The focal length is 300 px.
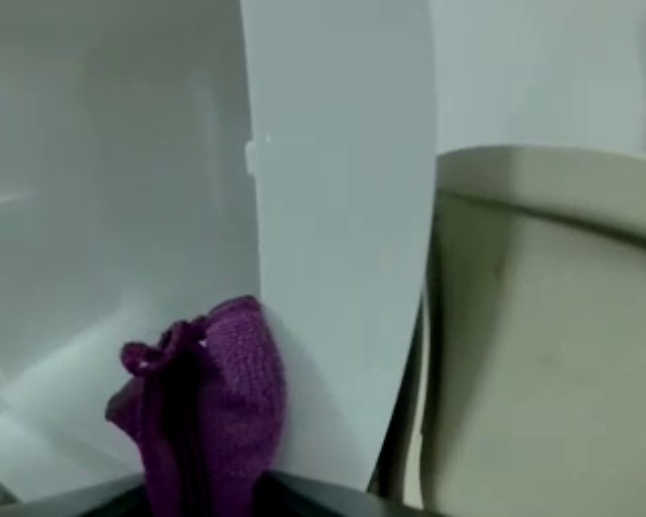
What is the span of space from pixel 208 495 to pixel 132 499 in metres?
0.022

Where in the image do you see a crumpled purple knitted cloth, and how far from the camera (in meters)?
(214, 386), 0.074 meters

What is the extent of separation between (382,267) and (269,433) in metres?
0.055

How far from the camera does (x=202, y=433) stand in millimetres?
69

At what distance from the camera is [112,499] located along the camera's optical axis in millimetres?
49

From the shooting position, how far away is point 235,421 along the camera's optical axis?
0.073m

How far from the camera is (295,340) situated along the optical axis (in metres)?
0.085

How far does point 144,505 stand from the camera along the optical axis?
2.14 inches

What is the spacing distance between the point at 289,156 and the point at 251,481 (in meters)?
0.087

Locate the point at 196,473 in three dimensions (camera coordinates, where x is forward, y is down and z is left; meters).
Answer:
(0.065, 0.059, 0.031)

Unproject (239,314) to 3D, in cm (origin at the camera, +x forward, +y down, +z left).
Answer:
(8.1, 1.5, 2.3)

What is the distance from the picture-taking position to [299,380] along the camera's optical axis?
0.087 m

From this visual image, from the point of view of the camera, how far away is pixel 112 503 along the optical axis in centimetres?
4.7

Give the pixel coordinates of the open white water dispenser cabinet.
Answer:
[77, 132]

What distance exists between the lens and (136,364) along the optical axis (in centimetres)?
6.7

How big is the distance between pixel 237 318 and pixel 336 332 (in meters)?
0.028
